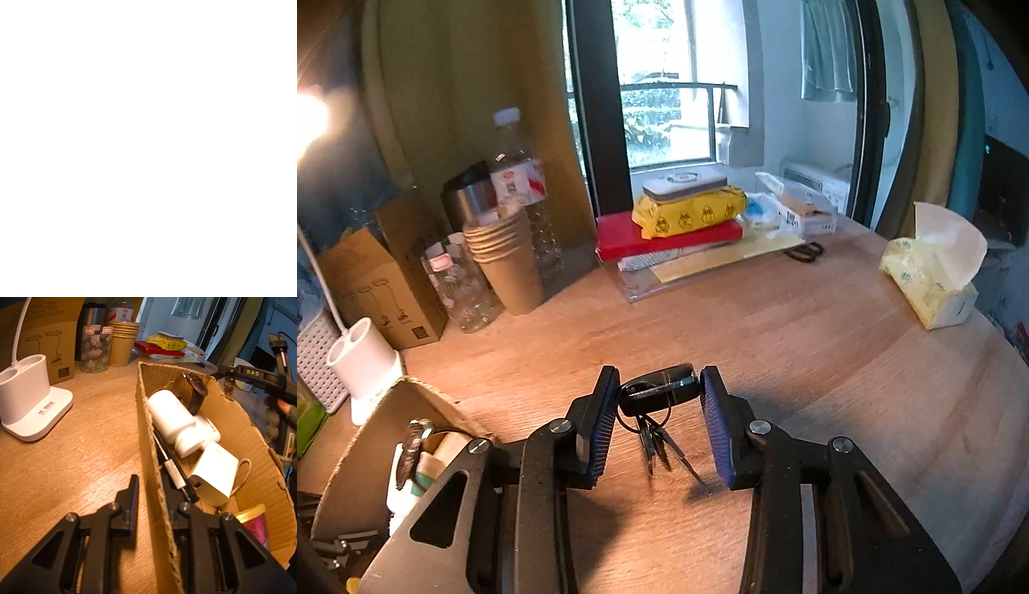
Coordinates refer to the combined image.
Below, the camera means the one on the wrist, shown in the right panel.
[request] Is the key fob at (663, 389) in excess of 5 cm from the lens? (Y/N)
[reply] Y.
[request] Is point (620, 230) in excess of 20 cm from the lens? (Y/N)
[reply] Y.
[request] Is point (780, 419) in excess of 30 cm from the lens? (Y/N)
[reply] N.
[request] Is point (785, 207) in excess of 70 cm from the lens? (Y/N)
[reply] N.
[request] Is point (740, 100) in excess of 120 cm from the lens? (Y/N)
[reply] Y.
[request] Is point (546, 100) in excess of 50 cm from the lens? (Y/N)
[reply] N.
